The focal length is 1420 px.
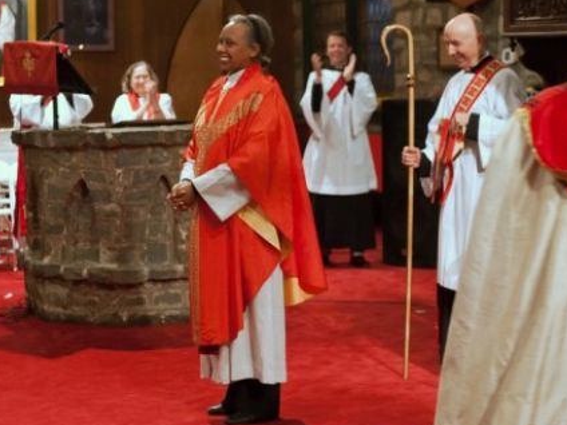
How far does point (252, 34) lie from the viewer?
590 cm

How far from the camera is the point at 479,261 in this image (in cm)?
396

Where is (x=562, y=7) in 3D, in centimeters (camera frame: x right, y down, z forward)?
(134, -99, 687)

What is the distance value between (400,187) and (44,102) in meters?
2.84

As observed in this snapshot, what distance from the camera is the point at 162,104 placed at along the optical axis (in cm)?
1099

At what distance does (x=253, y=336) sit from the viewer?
583 cm

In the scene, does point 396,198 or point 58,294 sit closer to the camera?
point 58,294

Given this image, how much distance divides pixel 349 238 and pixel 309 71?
483 cm

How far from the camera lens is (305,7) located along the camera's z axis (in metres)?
15.4

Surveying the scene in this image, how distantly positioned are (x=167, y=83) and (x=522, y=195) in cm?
1149

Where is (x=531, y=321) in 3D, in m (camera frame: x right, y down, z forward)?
(0.68, 0.30, 3.90)

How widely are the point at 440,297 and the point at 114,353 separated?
195 cm

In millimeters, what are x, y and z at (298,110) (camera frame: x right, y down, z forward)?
(166, -1106, 15397)

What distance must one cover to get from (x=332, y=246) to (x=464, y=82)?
14.2ft

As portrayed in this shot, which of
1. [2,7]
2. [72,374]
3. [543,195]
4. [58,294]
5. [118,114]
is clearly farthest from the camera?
[2,7]

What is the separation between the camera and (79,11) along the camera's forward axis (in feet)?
48.8

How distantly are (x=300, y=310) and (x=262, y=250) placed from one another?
3.13 metres

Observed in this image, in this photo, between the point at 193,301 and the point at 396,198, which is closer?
the point at 193,301

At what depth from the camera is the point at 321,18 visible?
15.2m

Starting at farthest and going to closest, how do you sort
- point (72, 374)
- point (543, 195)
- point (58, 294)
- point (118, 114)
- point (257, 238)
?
point (118, 114) > point (58, 294) > point (72, 374) > point (257, 238) > point (543, 195)

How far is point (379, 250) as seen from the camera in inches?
464

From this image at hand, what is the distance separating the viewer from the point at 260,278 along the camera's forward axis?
5.79 meters

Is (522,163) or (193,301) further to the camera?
(193,301)
